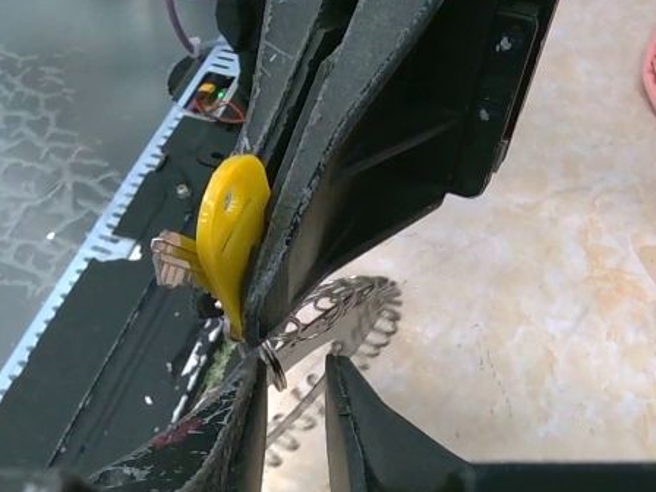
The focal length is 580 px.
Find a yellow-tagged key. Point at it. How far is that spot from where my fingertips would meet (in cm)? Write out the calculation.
Where the fingertips would meet: pixel (298, 368), depth ≈ 14.9 cm
Yellow-tagged key: pixel (230, 226), depth ≈ 9.6 cm
Forward = object depth - fingertip depth = 9.6 - 14.9 = -5.3 cm
Right of the fingertips ≈ -1.0 cm
Down from the fingertips ≈ -3.1 cm
Total distance = √(forward² + right² + down²) = √((-5.3)² + (-1.0)² + (-3.1)²) = 6.2 cm
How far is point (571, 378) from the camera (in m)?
0.381
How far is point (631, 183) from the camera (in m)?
0.458
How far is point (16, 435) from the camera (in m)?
0.364
